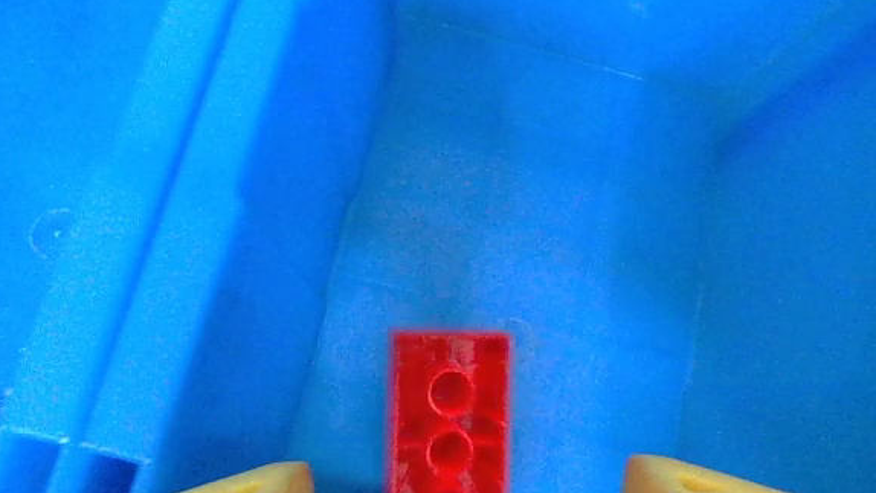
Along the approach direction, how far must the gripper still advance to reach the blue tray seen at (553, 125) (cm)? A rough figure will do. 15 cm
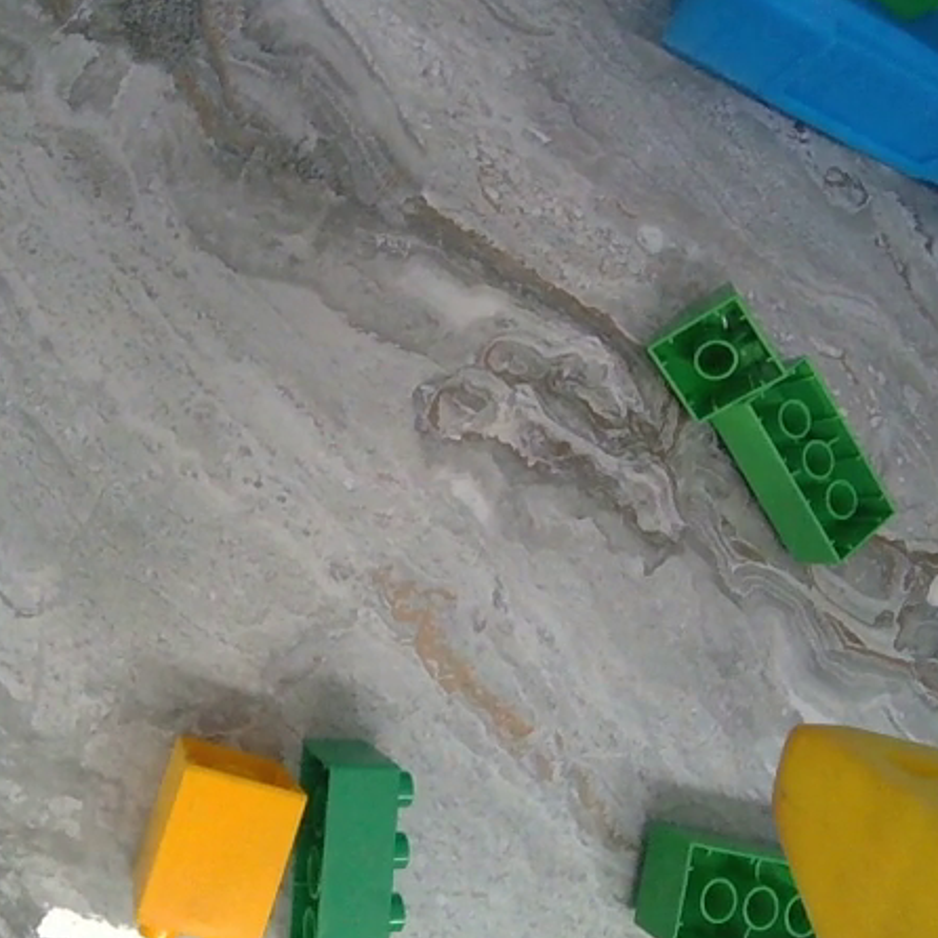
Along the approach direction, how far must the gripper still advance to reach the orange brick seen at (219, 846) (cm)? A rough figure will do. 7 cm
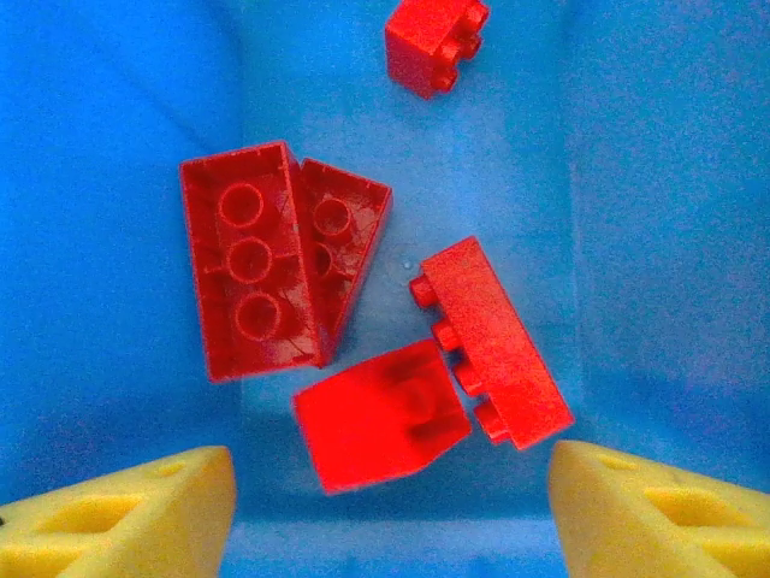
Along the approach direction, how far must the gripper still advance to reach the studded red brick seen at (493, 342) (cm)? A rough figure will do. 5 cm
